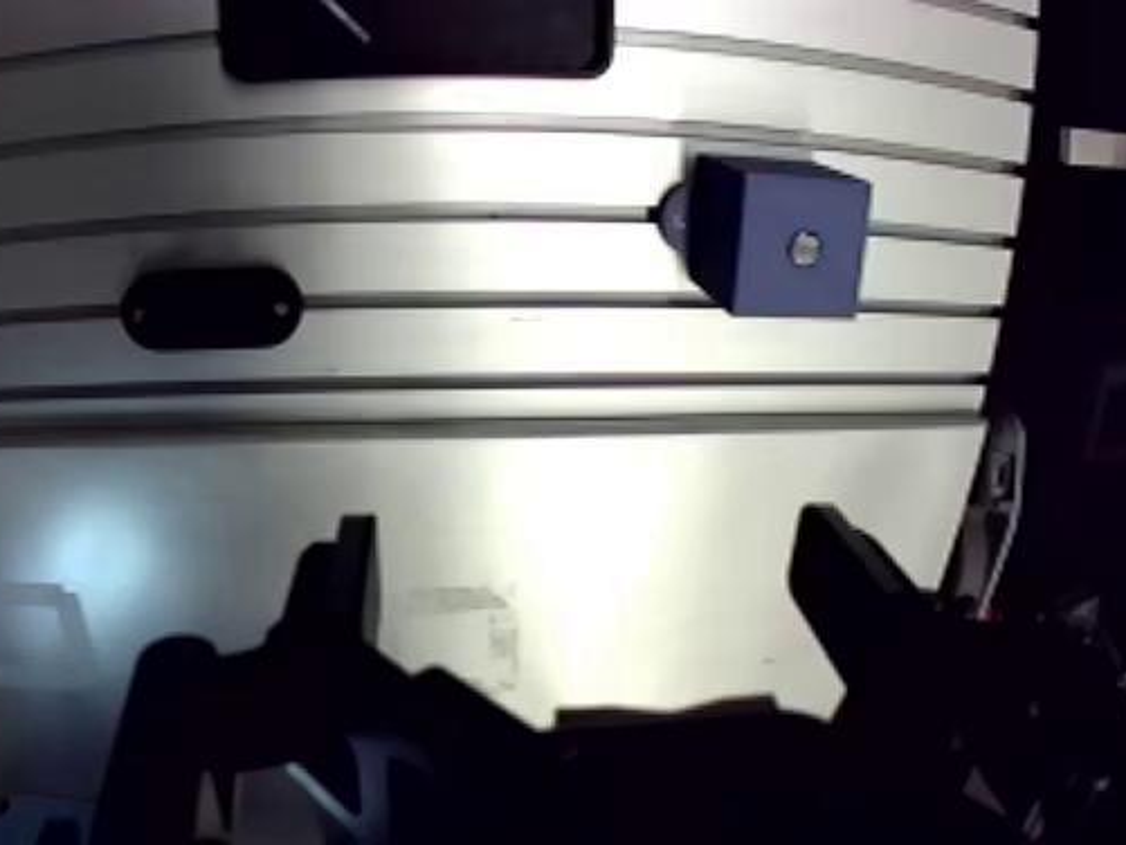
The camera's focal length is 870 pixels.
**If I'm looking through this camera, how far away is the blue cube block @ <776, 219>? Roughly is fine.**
roughly 40 cm

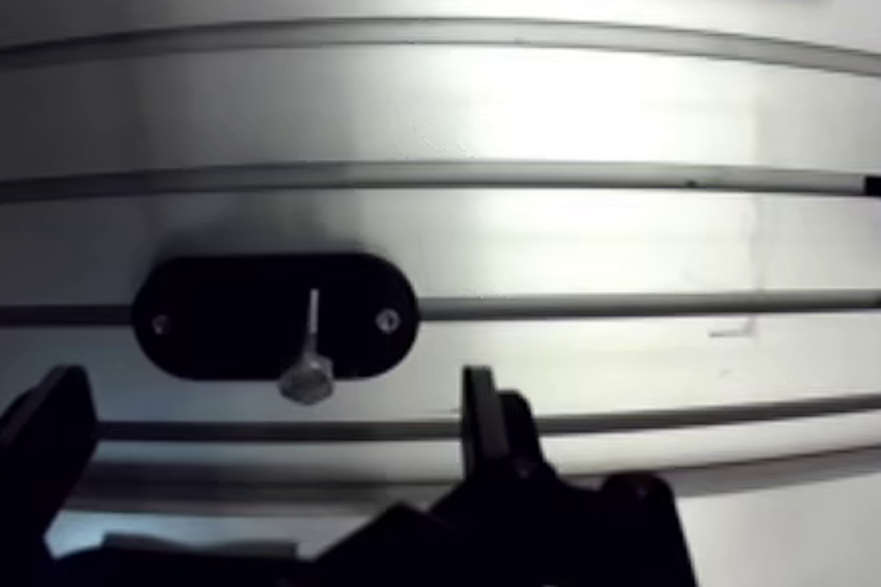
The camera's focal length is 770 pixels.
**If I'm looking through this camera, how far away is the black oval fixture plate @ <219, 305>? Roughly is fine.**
roughly 27 cm

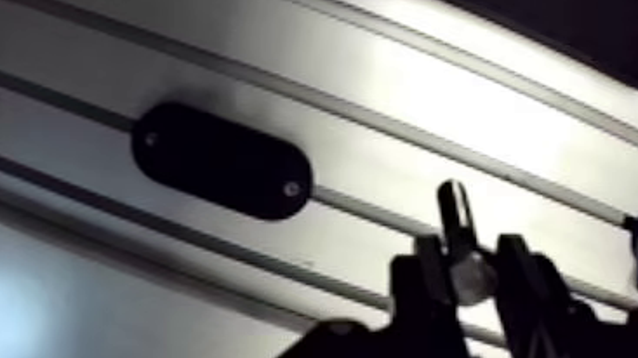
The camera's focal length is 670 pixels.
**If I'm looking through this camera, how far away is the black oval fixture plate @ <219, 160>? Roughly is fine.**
roughly 36 cm

